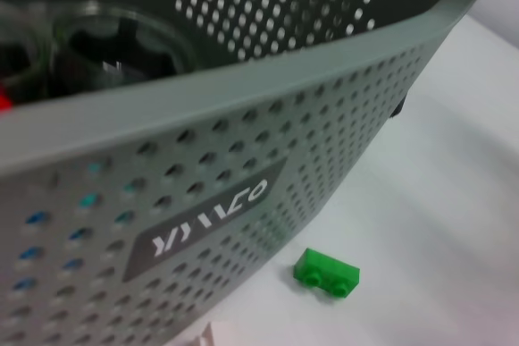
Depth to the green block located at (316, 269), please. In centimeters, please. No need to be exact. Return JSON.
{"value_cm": 28}
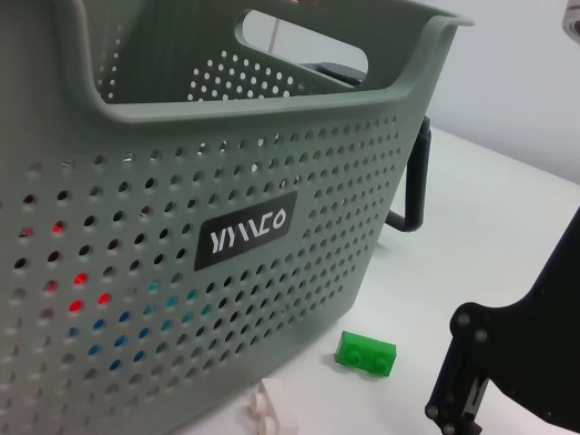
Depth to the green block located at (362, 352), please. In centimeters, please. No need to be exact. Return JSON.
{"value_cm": 38}
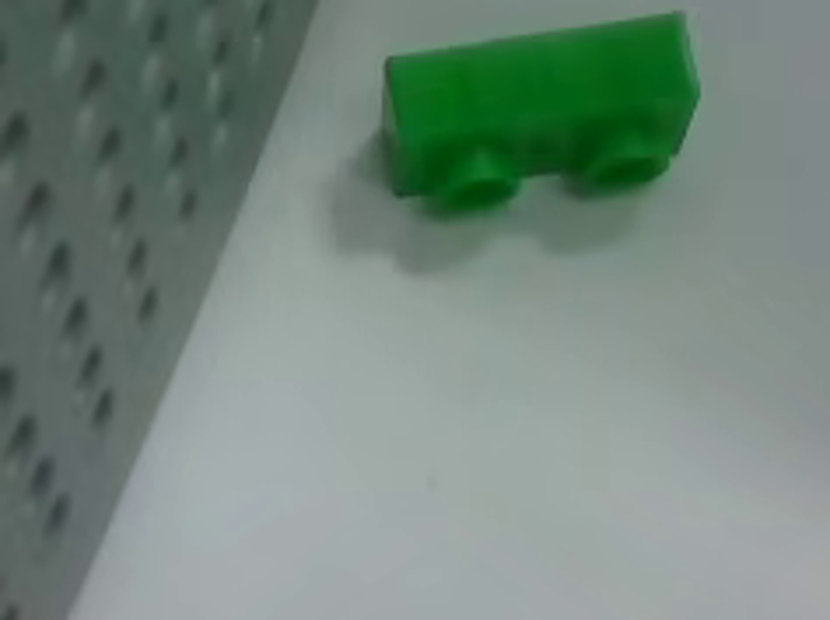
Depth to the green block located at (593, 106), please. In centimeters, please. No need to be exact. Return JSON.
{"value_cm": 22}
